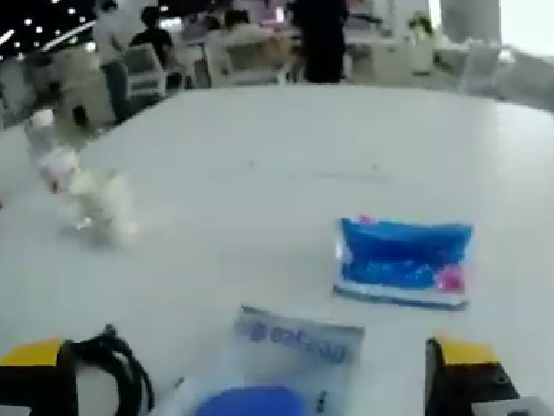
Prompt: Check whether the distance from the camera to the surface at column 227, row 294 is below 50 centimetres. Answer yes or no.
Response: yes

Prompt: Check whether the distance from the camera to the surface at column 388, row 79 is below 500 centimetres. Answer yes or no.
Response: yes

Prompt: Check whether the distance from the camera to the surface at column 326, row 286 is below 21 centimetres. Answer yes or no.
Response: no

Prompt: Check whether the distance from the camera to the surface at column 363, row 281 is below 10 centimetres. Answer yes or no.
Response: no

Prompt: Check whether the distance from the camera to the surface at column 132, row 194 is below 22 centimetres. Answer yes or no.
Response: no

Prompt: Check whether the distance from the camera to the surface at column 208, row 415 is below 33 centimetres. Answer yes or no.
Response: yes

